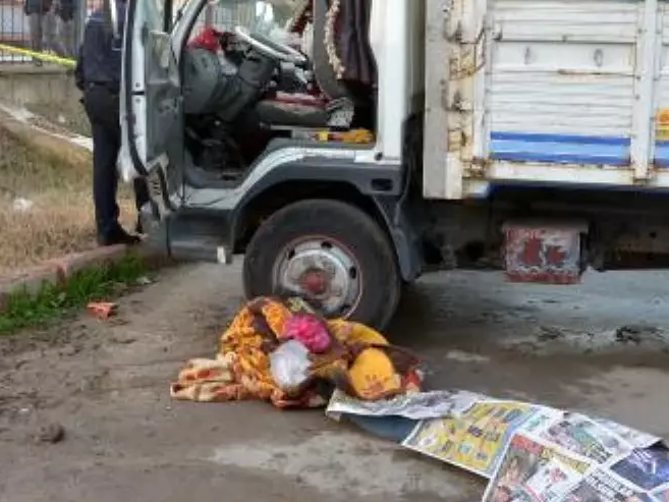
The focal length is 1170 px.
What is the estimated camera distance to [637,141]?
5573 mm

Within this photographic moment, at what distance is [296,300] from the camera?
18.8 feet

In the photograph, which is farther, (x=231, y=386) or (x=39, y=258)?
(x=39, y=258)

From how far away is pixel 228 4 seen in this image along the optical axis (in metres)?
6.41

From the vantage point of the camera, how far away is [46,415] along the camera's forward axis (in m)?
5.06

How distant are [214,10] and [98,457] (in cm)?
274

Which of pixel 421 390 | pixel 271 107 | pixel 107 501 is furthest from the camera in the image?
pixel 271 107

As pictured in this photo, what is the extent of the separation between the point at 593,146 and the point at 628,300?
6.99 feet

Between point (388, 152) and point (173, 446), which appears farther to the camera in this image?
point (388, 152)

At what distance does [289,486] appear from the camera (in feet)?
14.2

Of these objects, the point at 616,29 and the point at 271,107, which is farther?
the point at 271,107

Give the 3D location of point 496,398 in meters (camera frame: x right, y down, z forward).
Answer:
(0.75, 0.68, 5.36)

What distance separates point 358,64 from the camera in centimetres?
596

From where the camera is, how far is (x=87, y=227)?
8497mm

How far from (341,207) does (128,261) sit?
7.50 ft

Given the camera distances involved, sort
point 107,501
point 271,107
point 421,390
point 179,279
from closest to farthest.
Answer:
point 107,501
point 421,390
point 271,107
point 179,279

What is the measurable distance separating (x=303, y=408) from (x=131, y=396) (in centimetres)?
80

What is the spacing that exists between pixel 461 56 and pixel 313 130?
986 mm

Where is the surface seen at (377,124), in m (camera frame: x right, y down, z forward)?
(0.22, -0.63, 5.87)

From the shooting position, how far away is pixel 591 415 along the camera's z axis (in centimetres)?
508

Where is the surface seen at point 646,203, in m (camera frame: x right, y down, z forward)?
(1.61, -0.25, 5.98)

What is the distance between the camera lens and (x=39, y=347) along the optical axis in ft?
19.9

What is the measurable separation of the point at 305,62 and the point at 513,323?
2003mm
